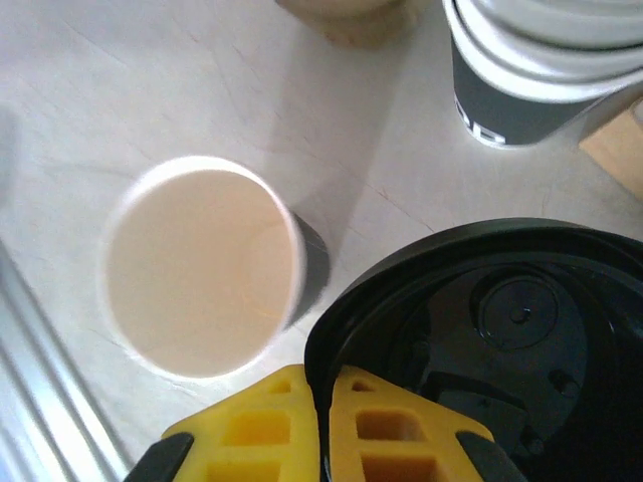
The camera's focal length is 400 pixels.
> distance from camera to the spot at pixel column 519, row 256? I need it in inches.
3.0 inches.
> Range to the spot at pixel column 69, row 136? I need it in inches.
12.4 inches.
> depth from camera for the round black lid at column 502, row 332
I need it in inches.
3.7 inches.
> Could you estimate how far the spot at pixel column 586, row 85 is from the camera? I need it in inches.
4.9 inches.
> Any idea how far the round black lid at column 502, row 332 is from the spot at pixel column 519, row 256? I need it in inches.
1.1 inches.
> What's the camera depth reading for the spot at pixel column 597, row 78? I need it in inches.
4.8 inches.
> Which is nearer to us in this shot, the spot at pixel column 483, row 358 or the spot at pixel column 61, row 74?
The spot at pixel column 483, row 358.
